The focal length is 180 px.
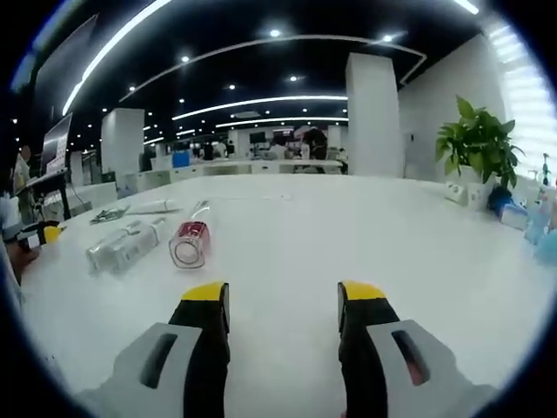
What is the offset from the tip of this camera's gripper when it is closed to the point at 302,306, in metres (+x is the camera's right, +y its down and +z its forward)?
(0.008, 0.036, 0.020)

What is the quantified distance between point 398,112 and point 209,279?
2.886 metres

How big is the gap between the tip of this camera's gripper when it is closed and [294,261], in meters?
0.096

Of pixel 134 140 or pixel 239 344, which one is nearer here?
pixel 239 344

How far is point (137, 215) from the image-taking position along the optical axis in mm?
395

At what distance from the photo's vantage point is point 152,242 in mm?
219

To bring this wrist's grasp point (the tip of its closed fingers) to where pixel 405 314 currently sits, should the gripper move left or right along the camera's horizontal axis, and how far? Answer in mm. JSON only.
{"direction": "right", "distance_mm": 100}

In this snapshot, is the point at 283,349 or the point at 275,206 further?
the point at 275,206

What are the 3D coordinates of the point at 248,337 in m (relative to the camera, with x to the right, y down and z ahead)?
(-0.025, 0.101, 0.113)

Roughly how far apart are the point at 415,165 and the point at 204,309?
10.835 feet

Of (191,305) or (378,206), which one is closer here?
(191,305)

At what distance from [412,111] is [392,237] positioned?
3315 mm

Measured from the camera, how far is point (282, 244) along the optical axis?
0.269 metres

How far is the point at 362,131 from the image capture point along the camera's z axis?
2.236m

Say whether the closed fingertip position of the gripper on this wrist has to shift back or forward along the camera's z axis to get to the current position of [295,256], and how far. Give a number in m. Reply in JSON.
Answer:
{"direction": "forward", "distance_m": 0.108}

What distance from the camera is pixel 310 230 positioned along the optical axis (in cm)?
31.7

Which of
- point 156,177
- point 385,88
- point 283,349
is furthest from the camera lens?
point 156,177

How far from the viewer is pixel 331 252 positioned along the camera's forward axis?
24.2 cm

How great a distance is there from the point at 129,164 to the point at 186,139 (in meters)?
2.007

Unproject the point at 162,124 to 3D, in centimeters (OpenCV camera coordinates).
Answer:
(-378.4, -258.3, 454.5)

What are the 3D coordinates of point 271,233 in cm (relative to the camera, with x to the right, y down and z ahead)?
(-1.7, 4.8, 30.6)

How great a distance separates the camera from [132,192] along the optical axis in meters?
3.321

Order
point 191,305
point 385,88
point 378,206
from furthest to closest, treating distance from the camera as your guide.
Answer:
point 385,88 → point 378,206 → point 191,305

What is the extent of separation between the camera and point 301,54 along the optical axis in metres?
2.368

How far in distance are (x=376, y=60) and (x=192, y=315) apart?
3166mm

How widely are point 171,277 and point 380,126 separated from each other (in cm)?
274.8

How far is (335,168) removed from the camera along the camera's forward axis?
254.3 cm
